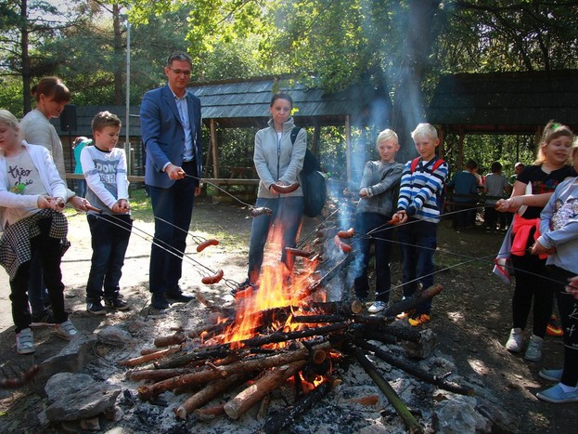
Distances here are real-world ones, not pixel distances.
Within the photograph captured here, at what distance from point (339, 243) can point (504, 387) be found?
5.93ft

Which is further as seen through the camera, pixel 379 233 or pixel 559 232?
pixel 379 233

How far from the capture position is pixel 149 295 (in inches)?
213

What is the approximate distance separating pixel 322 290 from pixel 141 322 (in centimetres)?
167

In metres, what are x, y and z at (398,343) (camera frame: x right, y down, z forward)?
(0.90, 1.04, 3.62)

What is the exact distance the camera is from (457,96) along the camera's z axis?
39.3 feet

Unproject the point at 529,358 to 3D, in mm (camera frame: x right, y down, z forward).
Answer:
(2139, 1255, 3883)

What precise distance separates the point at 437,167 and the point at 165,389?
321 cm

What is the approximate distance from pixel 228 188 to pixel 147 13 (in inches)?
299

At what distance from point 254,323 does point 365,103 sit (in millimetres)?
10166

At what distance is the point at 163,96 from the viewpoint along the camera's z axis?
462cm

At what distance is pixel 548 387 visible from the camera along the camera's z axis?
3443 millimetres

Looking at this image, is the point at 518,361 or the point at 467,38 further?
the point at 467,38

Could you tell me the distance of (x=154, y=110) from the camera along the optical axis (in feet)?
15.0

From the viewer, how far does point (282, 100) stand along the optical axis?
4.68m

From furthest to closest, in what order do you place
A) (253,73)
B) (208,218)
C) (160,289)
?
(253,73), (208,218), (160,289)

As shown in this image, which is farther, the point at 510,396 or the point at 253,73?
the point at 253,73

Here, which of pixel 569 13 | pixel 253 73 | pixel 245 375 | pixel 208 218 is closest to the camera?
pixel 245 375

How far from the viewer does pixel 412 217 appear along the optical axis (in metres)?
4.56

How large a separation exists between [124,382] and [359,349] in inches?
65.0

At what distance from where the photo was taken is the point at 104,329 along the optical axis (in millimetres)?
3642

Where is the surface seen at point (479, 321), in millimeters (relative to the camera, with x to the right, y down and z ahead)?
(2112, 1154, 4850)

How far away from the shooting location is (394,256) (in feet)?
23.4
